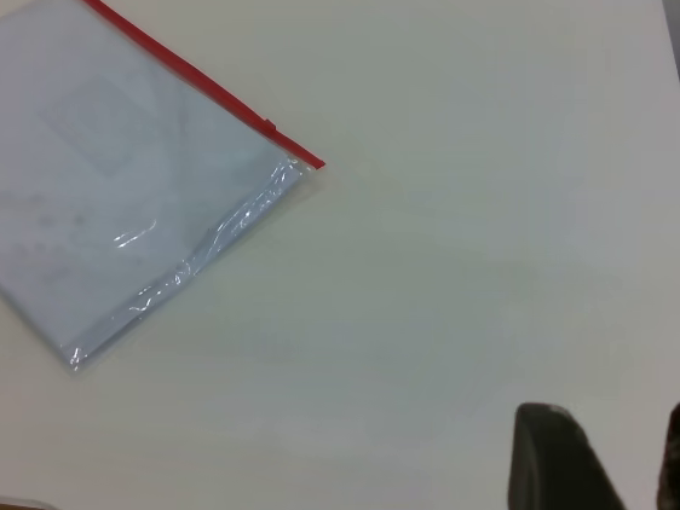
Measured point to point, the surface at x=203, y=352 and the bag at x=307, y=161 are 0.173 m apart.
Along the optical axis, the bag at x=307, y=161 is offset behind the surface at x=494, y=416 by 0.092 m.
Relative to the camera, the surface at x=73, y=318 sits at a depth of 0.488 m.
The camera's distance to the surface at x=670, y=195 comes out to 0.577 m.
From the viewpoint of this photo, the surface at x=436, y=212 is 0.553 m away.
